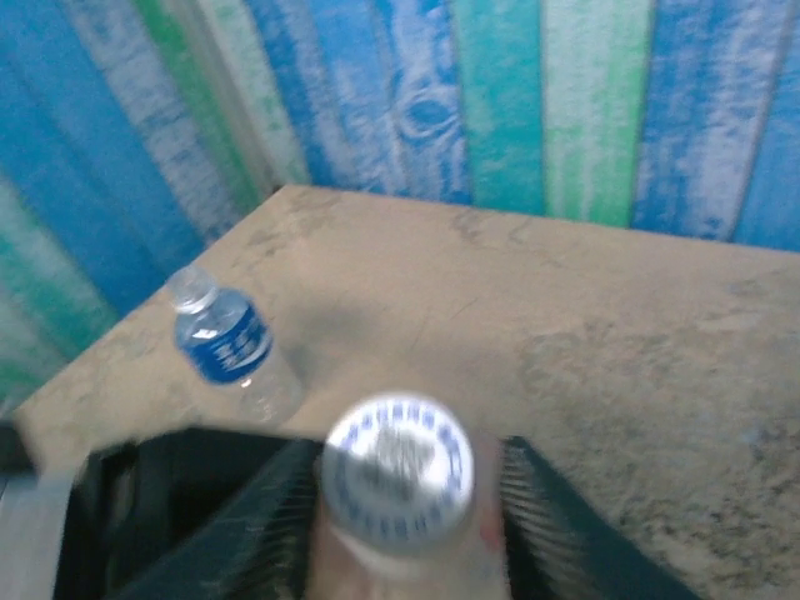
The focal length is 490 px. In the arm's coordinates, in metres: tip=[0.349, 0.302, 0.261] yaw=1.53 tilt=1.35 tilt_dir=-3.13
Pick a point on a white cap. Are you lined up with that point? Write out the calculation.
White cap: at (398, 465)
Spot straight below the gripper: (407, 464)
Offset right in the picture: about 0.000 m
Offset up in the picture: about -0.005 m
Picture right, in the arm's axes = (cos(yaw), sin(yaw)) = (cos(1.53), sin(1.53)) = (0.041, 0.999)
Picture up, in the arm's axes = (-sin(yaw), cos(yaw)) = (-0.999, 0.041)
Move = offset right * picture right + offset up * picture up = 0.000 * (0.041, 0.999) + (-0.005) * (-0.999, 0.041) = (0.005, 0.000) m
Target = tip + move = (0.349, 0.302) + (0.005, 0.000) = (0.354, 0.302) m
Length of the move = sqrt(0.005^2 + 0.000^2) = 0.005 m
Lined up (within 0.02 m)? 0.005 < 0.02, so yes
